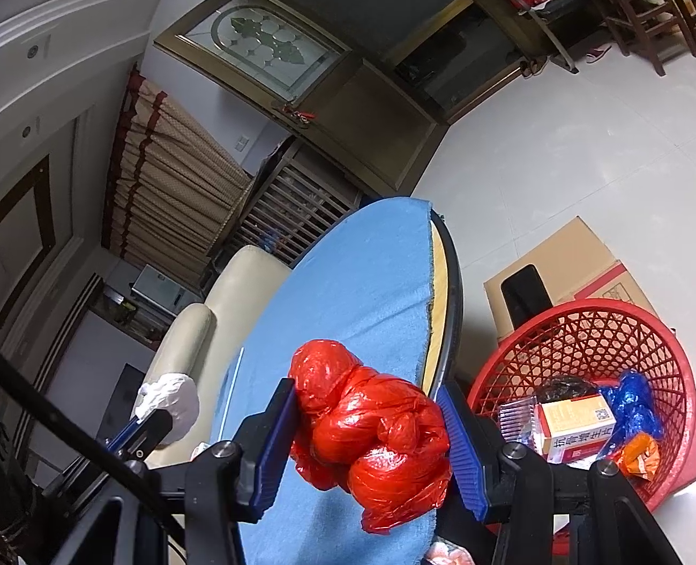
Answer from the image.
1. Pick the farther one: the spot at pixel x=133, y=374 or the cardboard box near x=563, y=254.
spot at pixel x=133, y=374
2. Pick the farther one: the basket near x=601, y=307 or the knotted red plastic bag near x=376, y=436.
basket
3. Pick the farther one: the spot at pixel x=253, y=457 or the spot at pixel x=293, y=144.
spot at pixel x=293, y=144
4. Pick the farther one: the spot at pixel x=420, y=462 or the spot at pixel x=350, y=265.
spot at pixel x=350, y=265
5. Pick the farther one: the spot at pixel x=307, y=338 or the spot at pixel x=120, y=284.
spot at pixel x=120, y=284
